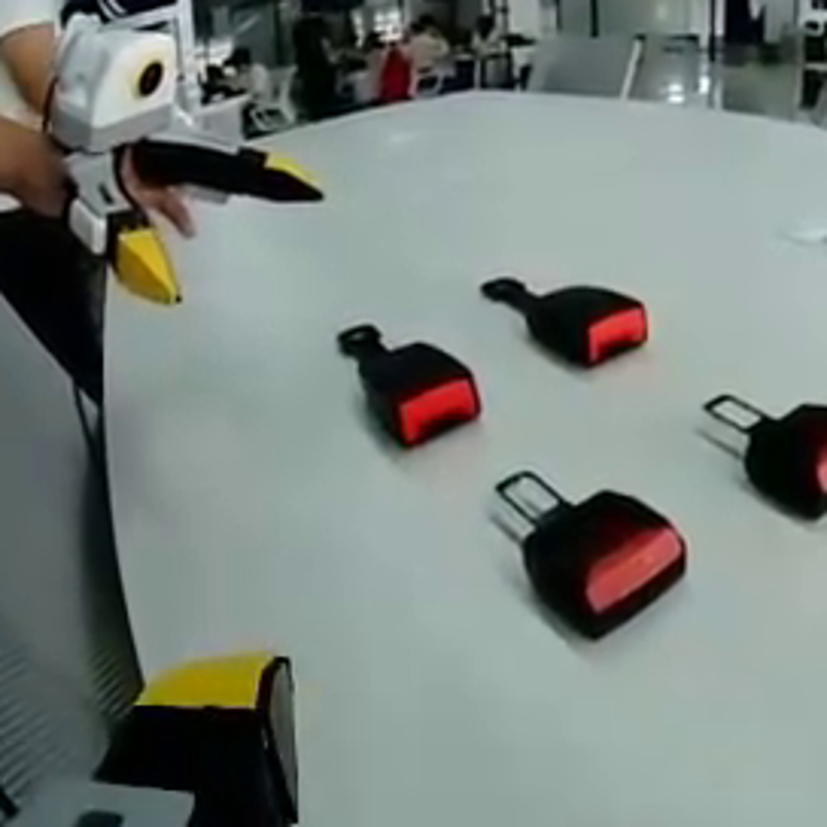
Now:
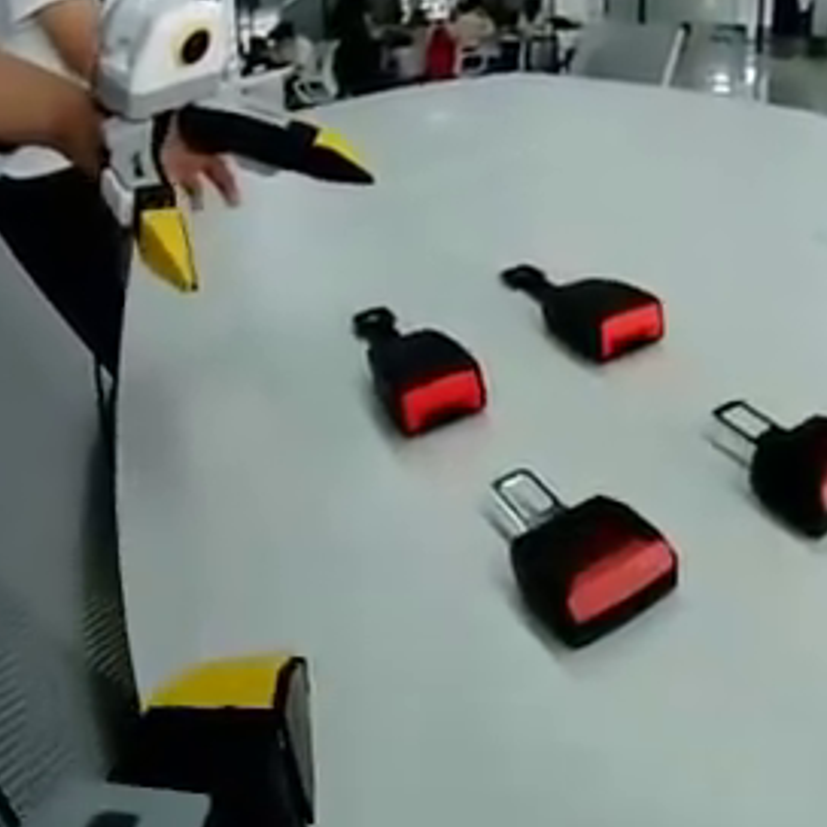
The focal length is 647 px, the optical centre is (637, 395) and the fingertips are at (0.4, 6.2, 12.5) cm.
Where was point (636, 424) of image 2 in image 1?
[627, 423]
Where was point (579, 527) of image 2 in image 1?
[586, 523]
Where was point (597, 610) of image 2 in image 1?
[614, 599]
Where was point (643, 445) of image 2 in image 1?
[636, 443]
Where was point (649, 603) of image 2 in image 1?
[658, 593]
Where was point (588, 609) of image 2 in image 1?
[605, 599]
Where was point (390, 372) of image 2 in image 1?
[383, 385]
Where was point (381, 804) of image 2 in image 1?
[384, 806]
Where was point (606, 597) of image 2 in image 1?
[621, 587]
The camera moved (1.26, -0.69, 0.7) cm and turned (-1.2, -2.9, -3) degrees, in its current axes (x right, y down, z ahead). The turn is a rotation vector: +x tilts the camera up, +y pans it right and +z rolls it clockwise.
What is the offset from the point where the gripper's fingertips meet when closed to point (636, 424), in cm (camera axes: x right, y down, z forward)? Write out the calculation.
Same point in image 1: (627, 423)
Lens distortion: small
Corrected for the turn = (627, 423) rotated by (1.2, 2.9, 3) degrees = (659, 410)
Shift in x = 659 − 636 = 23 px
Pixels from centre = 659 − 637 = 22 px
Depth = (focal length × move right − pixels from centre × move ahead) / shift = (647 × 1.26 − 22 × 0.7) / 23 = (815.22 − 15.4) / 23 = 799.82 / 23 = 34.8 cm
Right of the camera = (x − centre x) × depth / focal length = (636 − 637) × 34.8 / 647 = -0.1 cm
Down from the camera = (y − centre y) × depth / focal length = (424 − 395) × 34.8 / 647 = 1.6 cm
Offset = (right, down, depth) − fingertips = (-0.1, 1.6, 34.8) − (0.4, 6.2, 12.5) = (-0.5, -4.6, 22.3) cm
Between the fingers? no
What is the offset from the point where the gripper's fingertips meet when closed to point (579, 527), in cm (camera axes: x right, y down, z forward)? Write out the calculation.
Same point in image 1: (586, 523)
Lens distortion: small
Corrected for the turn = (586, 523) rotated by (1.2, 2.9, 3) degrees = (613, 507)
Shift in x = 613 − 579 = 34 px
Pixels from centre = 613 − 637 = -24 px
Depth = (focal length × move right − pixels from centre × move ahead) / shift = (647 × 1.26 − (-24) × 0.7) / 34 = (815.22 − (-16.8)) / 34 = 832.02 / 34 = 24.5 cm
Right of the camera = (x − centre x) × depth / focal length = (579 − 637) × 24.5 / 647 = -2.2 cm
Down from the camera = (y − centre y) × depth / focal length = (527 − 395) × 24.5 / 647 = 5.0 cm
Offset = (right, down, depth) − fingertips = (-2.2, 5.0, 24.5) − (0.4, 6.2, 12.5) = (-2.6, -1.2, 12.0) cm
Between the fingers? no
